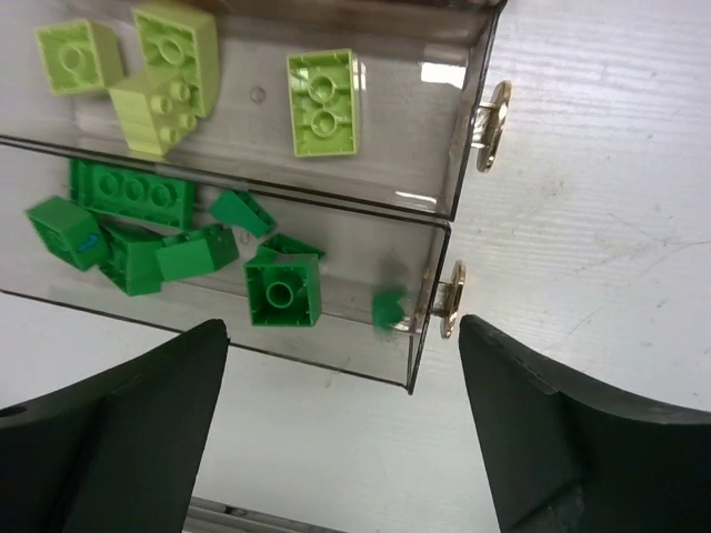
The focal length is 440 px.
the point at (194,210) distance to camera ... 10.1 inches
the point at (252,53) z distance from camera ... 9.1 inches
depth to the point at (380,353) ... 10.6 inches
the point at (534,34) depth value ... 8.3 inches
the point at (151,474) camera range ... 3.8 inches
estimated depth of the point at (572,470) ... 2.8 inches
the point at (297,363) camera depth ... 11.0 inches
